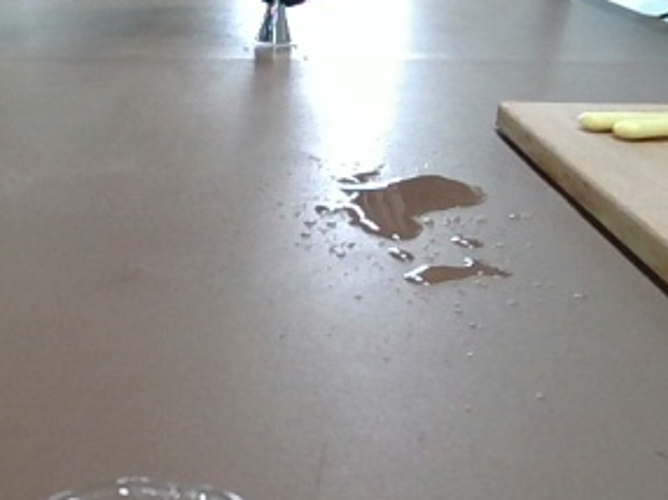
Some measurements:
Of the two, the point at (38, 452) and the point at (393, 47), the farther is the point at (393, 47).
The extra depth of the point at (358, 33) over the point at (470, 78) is 24.6cm.
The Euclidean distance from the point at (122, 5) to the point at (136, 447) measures 120.2cm.
